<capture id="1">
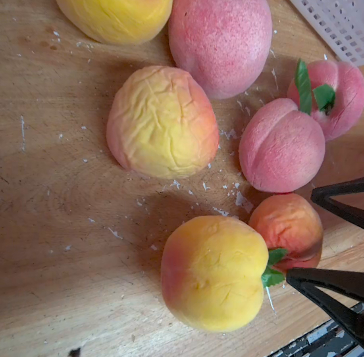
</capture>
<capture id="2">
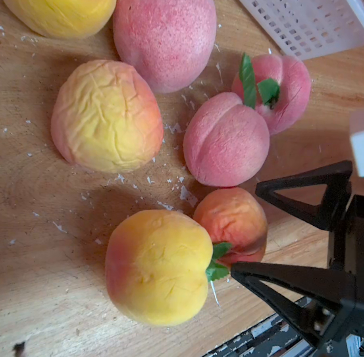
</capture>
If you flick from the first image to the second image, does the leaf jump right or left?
left
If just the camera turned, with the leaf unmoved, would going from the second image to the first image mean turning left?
yes
